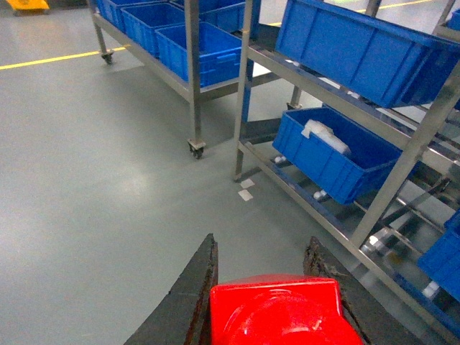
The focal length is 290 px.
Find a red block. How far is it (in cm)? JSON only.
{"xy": [270, 309], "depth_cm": 6.7}
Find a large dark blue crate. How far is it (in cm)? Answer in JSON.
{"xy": [440, 262], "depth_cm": 84.6}
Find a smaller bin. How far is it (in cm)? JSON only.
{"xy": [152, 16], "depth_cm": 184.0}
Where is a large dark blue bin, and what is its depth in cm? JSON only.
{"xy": [398, 66], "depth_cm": 68.8}
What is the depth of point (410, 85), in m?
0.713
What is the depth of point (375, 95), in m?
0.748
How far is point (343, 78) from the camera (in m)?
0.807
